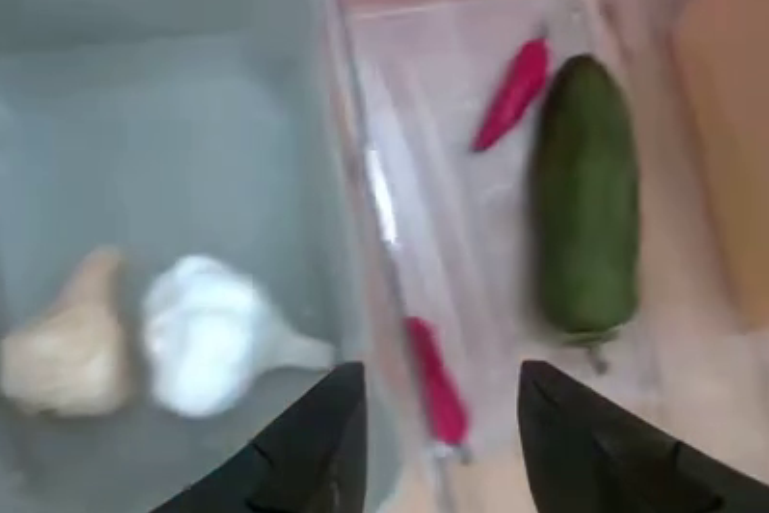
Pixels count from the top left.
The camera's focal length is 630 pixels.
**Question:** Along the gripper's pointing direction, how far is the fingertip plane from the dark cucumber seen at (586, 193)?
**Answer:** The dark cucumber seen at (586, 193) is 15.7 cm ahead.

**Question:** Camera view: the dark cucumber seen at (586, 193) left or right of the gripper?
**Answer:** Confirmed: right.

